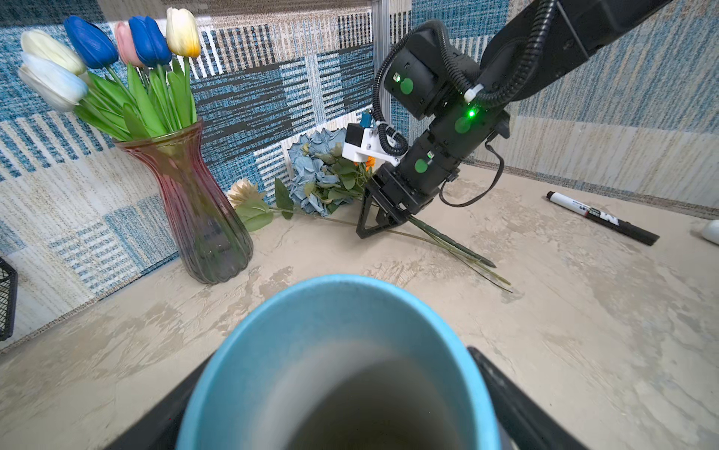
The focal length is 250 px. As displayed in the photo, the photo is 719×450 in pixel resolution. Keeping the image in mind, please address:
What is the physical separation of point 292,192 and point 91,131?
0.970 feet

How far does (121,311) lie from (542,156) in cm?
81.8

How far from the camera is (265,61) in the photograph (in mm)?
505

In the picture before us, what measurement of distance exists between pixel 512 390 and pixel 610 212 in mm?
529

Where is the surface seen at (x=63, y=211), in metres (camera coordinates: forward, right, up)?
(0.358, -0.406, 0.009)

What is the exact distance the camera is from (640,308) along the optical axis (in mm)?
289

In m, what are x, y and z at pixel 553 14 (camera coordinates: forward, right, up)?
(0.191, 0.157, 0.145)

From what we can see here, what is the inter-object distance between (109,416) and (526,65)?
501 millimetres

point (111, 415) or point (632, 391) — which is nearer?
point (632, 391)

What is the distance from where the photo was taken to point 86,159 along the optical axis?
14.24 inches

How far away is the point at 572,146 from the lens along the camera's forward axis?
0.505 metres

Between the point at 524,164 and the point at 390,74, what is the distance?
470 millimetres

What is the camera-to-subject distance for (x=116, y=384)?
285 mm

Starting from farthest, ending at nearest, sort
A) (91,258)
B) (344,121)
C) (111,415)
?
(344,121)
(91,258)
(111,415)

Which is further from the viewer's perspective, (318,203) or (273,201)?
(273,201)

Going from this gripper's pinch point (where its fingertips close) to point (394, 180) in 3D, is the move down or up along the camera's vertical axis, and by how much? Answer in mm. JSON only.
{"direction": "up", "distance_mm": 95}

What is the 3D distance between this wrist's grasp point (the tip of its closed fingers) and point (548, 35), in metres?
0.261

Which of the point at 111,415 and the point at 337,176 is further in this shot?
the point at 337,176

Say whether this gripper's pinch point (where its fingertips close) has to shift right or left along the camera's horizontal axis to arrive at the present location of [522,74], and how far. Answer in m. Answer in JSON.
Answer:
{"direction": "right", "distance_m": 0.142}

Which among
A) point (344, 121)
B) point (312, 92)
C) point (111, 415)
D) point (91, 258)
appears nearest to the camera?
point (111, 415)

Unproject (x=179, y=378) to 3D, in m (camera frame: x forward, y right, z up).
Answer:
(0.283, -0.190, -0.169)

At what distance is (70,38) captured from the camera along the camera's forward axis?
9.77 inches

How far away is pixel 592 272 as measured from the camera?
0.333 meters

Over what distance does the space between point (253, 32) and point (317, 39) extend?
0.509ft

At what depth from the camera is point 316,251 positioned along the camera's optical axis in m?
0.422

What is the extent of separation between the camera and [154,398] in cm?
27.0

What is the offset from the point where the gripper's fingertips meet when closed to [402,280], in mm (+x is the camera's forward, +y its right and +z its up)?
(262, 77, -32)
